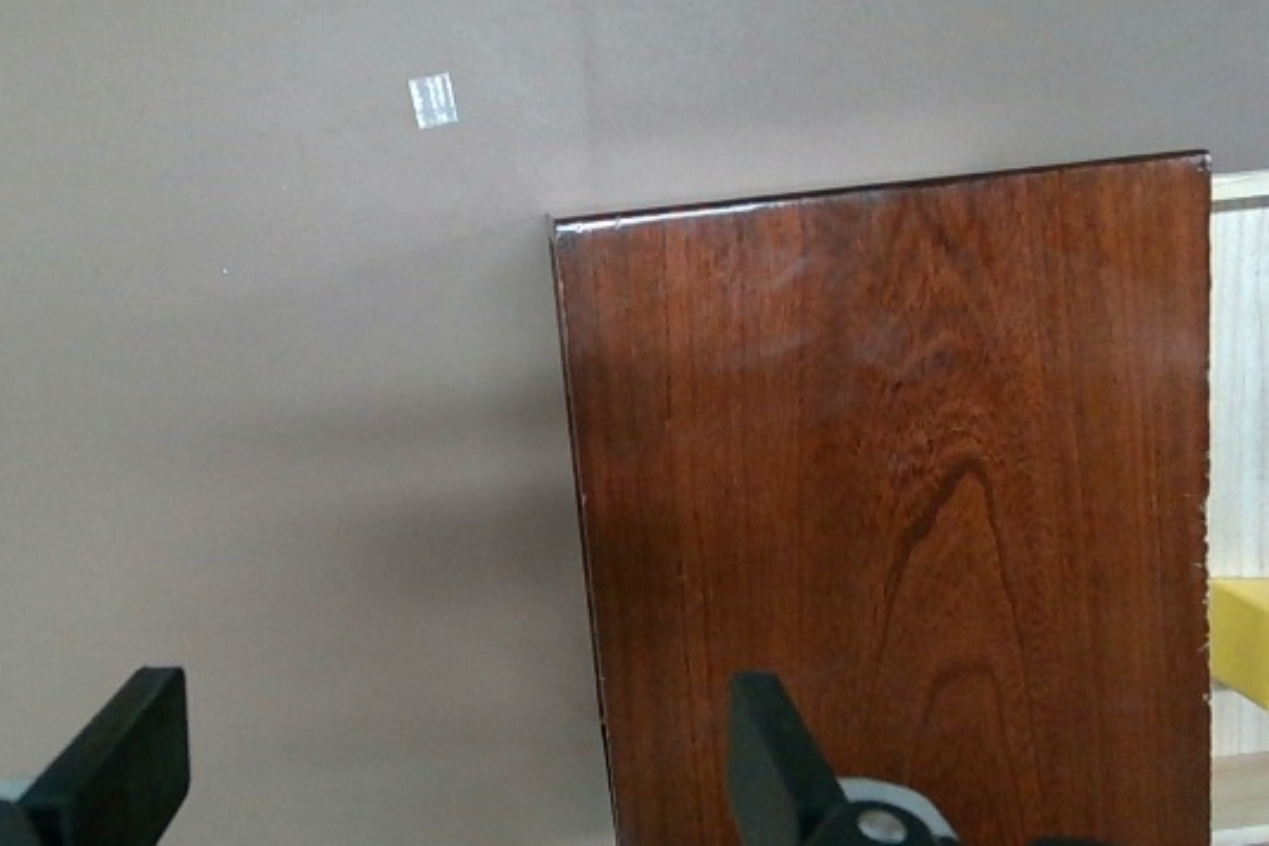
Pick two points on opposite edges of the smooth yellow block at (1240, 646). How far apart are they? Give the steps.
Real span ≈ 5.3 cm
Opposite edges: (1240, 581), (1240, 690)
Span in pixels = 690 - 581 = 109 px
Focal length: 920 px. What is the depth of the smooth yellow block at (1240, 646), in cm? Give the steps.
Distance = focal length * real span / span in pixels = 920 * 5.3 / 109 = 44.7 cm
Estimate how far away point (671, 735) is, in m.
0.389
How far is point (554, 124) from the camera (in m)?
0.557
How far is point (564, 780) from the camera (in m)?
0.619
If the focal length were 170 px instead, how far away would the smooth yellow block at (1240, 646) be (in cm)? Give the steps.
Distance = focal length * real span / span in pixels = 170 * 5.3 / 109 = 8.3 cm
